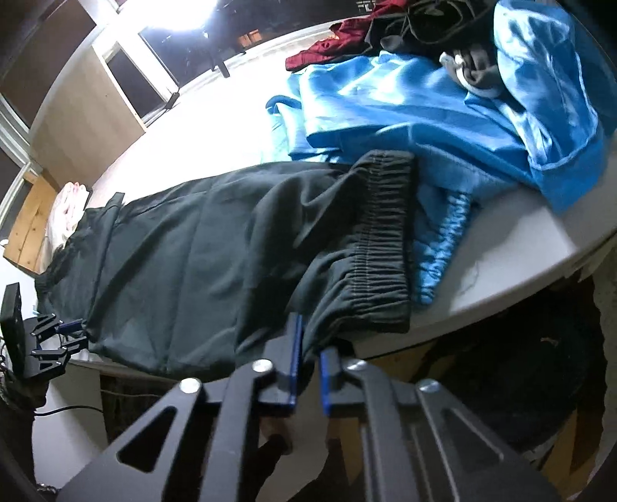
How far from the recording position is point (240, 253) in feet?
0.56

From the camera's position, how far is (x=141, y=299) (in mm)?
191

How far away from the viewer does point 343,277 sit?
11.9cm

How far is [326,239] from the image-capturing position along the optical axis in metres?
0.14

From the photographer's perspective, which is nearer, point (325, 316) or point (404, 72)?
point (325, 316)

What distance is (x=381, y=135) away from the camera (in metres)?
0.14

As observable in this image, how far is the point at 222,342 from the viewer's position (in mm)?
143

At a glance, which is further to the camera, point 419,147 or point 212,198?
point 212,198

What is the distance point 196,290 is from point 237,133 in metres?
0.26

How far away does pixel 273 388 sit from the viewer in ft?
0.23

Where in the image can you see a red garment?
(327, 48)

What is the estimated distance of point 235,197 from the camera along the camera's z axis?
19.8 centimetres

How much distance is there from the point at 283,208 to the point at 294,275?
0.04 meters

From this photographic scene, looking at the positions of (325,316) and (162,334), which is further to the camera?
(162,334)

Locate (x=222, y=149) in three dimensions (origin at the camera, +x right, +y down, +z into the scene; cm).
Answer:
(-12.4, -15.6, 30.5)

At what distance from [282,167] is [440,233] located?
0.452ft

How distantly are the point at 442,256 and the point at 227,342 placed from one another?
0.15 metres

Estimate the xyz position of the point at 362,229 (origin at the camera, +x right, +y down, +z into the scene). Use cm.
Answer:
(3.0, -1.5, 12.7)
